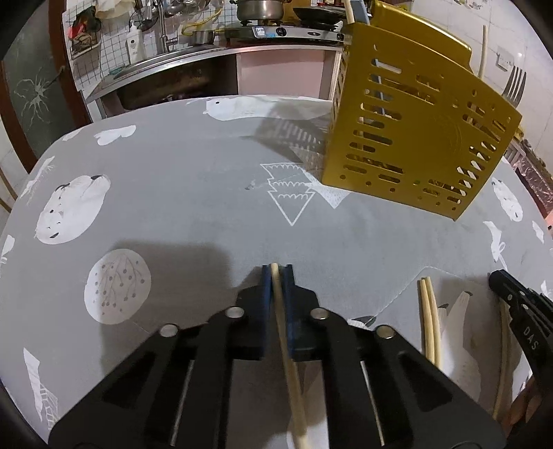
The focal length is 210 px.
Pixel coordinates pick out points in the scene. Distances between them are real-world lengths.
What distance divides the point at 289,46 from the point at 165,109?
32.00 inches

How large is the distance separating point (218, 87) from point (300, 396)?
1055 millimetres

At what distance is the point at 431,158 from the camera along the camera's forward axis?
125mm

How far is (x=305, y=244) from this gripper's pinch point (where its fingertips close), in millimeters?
28

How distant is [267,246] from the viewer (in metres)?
0.135

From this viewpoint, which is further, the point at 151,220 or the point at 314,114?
the point at 314,114

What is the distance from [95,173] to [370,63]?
0.272 meters

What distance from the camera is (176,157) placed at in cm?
18.3

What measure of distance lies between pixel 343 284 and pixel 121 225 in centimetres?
16.8

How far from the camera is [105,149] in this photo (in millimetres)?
197

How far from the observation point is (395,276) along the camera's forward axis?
0.410ft

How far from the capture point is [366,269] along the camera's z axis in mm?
128

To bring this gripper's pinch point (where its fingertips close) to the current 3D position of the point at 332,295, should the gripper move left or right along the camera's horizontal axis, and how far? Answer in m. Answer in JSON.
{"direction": "right", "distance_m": 0.034}

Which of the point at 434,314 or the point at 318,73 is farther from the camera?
the point at 318,73

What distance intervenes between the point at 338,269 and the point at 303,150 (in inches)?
4.63

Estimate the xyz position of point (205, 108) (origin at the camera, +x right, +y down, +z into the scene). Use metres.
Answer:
(-0.090, -0.142, 0.236)

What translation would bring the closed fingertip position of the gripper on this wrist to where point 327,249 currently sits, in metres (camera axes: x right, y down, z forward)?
(0.033, -0.015, 0.005)

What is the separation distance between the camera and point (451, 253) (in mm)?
135

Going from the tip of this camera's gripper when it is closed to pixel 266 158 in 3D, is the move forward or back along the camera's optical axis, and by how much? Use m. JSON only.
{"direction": "forward", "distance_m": 0.053}

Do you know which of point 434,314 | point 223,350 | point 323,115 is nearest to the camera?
point 223,350

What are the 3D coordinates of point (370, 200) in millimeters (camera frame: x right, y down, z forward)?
(77, -16, 163)

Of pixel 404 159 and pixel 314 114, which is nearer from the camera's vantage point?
pixel 404 159

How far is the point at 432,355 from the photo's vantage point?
0.283 ft

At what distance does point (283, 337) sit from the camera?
101 mm

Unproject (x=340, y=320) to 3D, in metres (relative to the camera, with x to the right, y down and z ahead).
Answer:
(0.025, 0.038, 0.072)

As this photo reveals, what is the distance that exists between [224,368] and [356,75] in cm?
15.2

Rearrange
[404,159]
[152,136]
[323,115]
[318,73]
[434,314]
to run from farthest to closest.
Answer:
[318,73] > [323,115] > [152,136] > [404,159] > [434,314]
